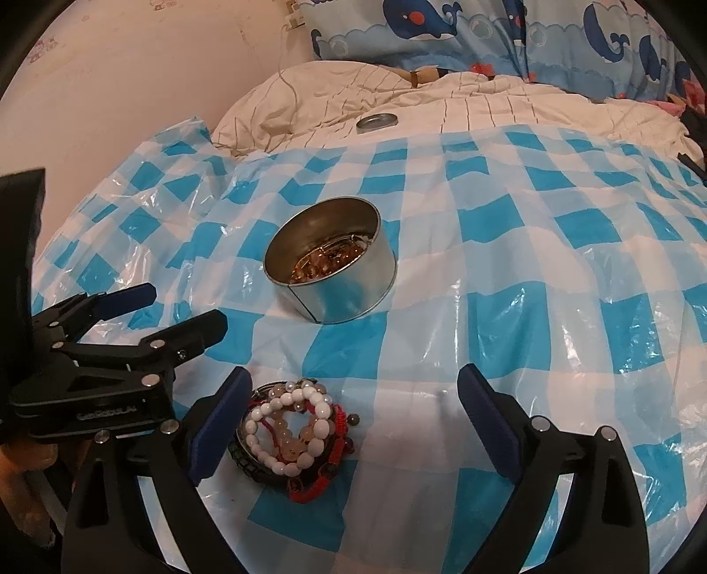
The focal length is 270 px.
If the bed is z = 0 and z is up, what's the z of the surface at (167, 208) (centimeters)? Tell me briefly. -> It's 7.5 cm up.
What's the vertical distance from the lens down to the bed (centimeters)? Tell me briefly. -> The camera is at 14.8 cm.
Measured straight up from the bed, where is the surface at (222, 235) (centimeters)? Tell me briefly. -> Its height is 2.9 cm.
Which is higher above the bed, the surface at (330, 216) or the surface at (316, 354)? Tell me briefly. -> The surface at (330, 216) is higher.
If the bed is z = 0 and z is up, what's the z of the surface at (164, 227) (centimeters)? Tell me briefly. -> Its height is 5.6 cm.
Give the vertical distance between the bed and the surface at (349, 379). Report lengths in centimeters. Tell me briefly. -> It's 0.0 cm up.
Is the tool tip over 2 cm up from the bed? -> Yes.
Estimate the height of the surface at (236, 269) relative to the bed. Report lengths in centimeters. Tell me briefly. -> Its height is 1.6 cm.
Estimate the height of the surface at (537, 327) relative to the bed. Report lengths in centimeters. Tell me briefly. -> It's 1.6 cm up.
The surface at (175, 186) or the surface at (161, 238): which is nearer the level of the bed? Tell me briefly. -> It's the surface at (161, 238).
